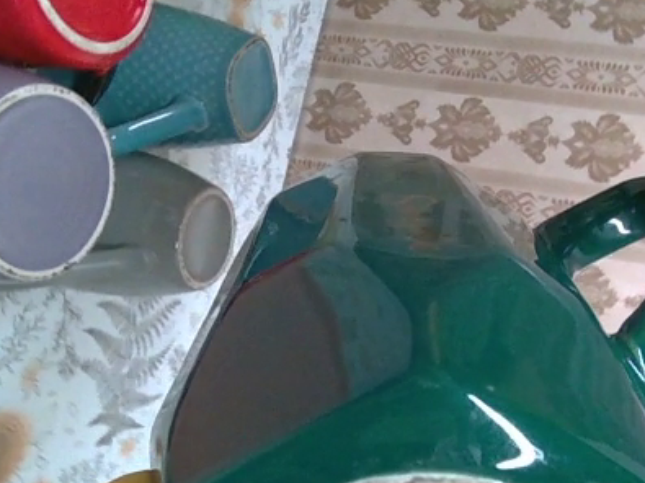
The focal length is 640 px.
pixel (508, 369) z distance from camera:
6.6 centimeters.
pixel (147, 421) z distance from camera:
48.9 centimeters.
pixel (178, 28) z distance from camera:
32.9 centimeters.
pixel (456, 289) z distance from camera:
7.7 centimeters.
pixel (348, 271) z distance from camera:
8.4 centimeters.
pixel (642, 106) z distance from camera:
58.2 centimeters.
